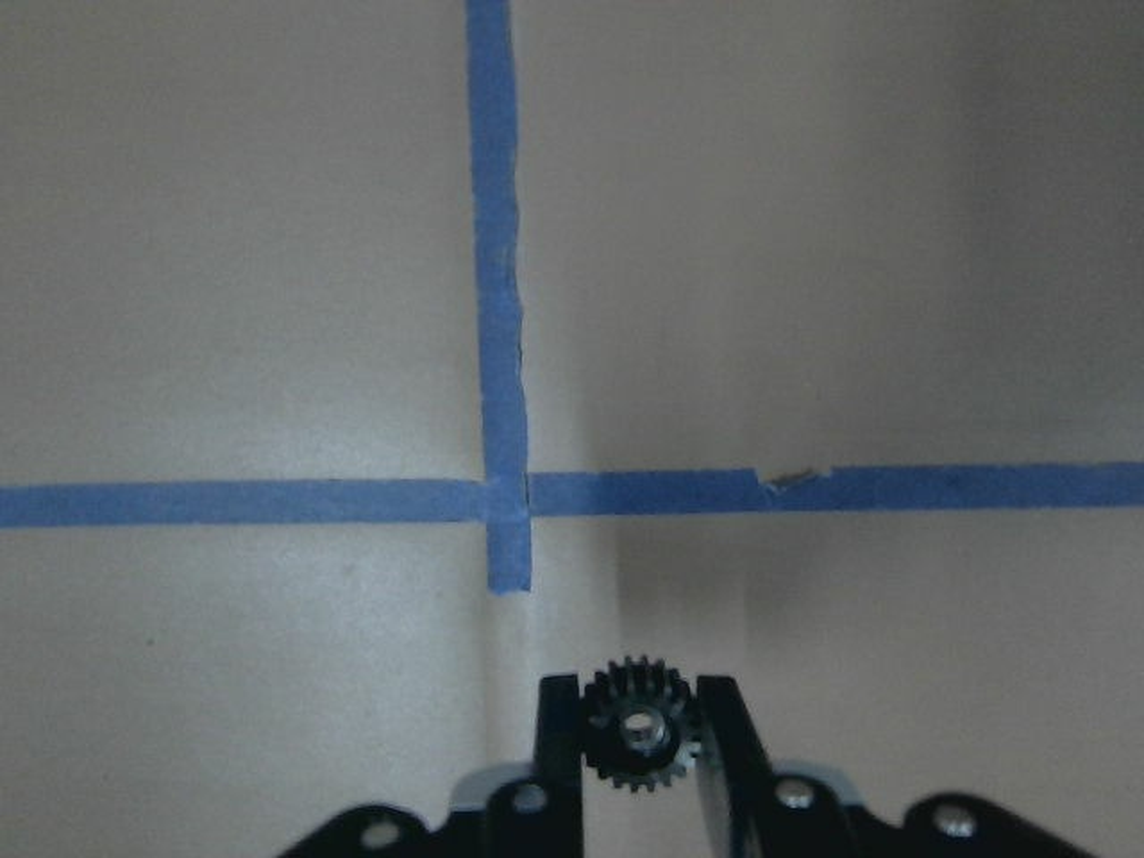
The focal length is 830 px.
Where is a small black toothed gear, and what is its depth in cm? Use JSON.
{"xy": [640, 714], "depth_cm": 15.0}
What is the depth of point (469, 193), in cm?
17.5
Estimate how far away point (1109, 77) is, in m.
0.17
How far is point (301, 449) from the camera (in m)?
0.18
